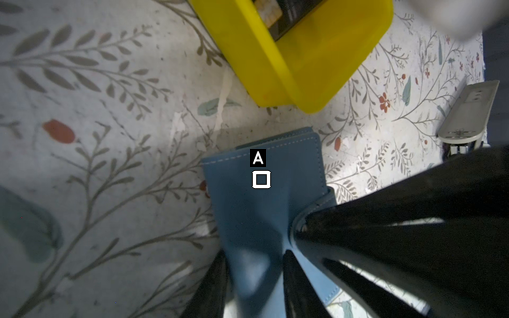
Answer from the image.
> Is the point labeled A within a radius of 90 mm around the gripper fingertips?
Yep
